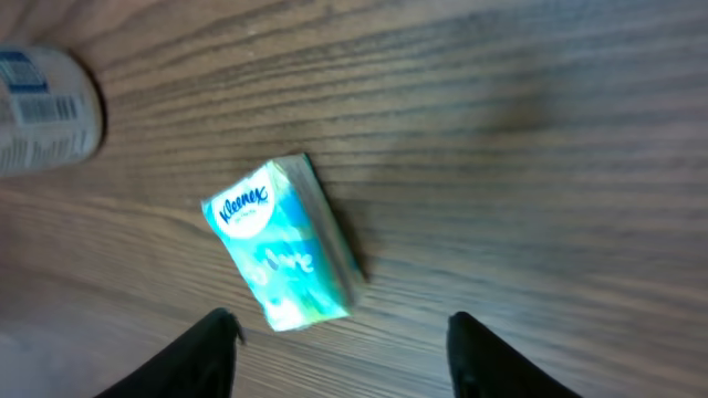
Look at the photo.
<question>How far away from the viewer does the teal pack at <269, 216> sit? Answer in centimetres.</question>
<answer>14.9</answer>
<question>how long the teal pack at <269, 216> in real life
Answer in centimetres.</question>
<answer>7.0</answer>
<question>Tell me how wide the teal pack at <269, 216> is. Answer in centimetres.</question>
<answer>4.8</answer>
